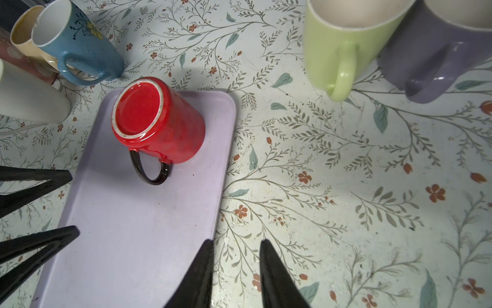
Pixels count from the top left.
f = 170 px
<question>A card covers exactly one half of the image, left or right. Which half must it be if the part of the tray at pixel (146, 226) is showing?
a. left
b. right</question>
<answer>b. right</answer>
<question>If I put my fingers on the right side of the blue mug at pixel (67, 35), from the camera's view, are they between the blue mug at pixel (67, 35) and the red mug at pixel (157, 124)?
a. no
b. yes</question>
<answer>b. yes</answer>
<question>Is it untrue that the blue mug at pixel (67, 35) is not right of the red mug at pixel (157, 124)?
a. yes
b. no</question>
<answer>b. no</answer>
